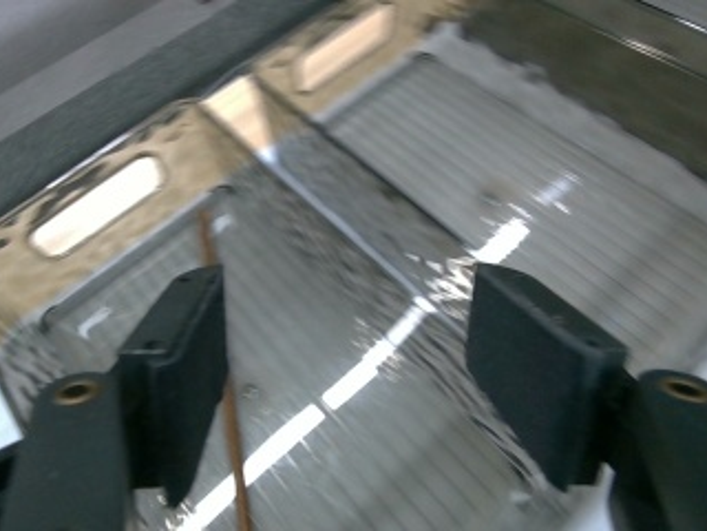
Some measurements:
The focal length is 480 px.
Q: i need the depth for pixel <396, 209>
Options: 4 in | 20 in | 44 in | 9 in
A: 9 in
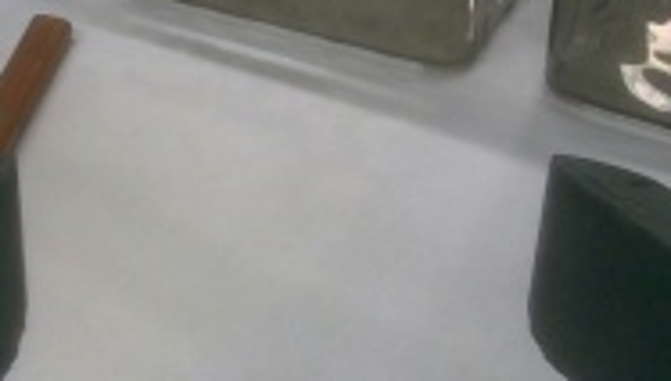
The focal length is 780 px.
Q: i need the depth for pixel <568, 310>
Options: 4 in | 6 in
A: 4 in
